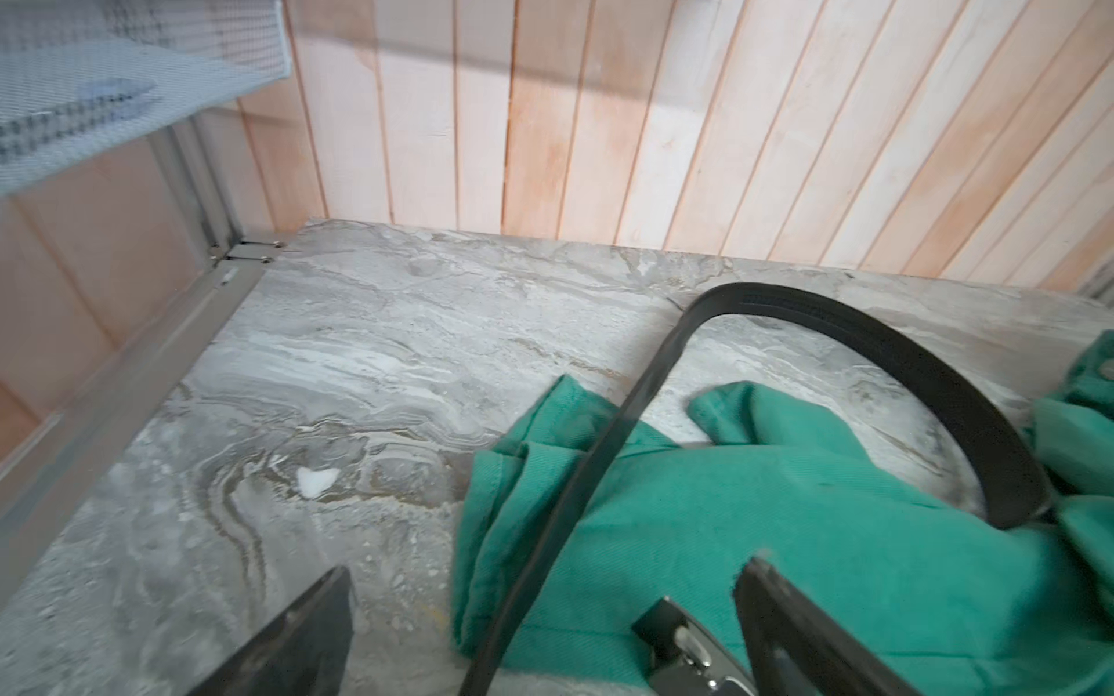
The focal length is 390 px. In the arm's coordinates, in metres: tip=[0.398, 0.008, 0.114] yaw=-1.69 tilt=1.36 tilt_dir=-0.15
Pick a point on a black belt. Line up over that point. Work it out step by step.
Black belt: pixel (1007, 470)
Where the gripper would land: (516, 689)
Error right in the picture ≈ 0.328 m
Error up in the picture ≈ 0.117 m
Picture right, in the arm's axes = (cos(yaw), sin(yaw)) = (cos(-1.69), sin(-1.69)) = (-0.119, -0.993)
Picture up, in the arm's axes = (-sin(yaw), cos(yaw)) = (0.993, -0.119)
Move = error right × picture right + error up × picture up = 0.328 × (-0.119, -0.993) + 0.117 × (0.993, -0.119) = (0.077, -0.340) m
Goal = tip + move = (0.398, 0.008) + (0.077, -0.340) = (0.475, -0.332) m
Distance to move = √(0.077² + (-0.340)²) = 0.349 m
Lined up already (within 0.02 m)? 0.349 ≥ 0.02, so no
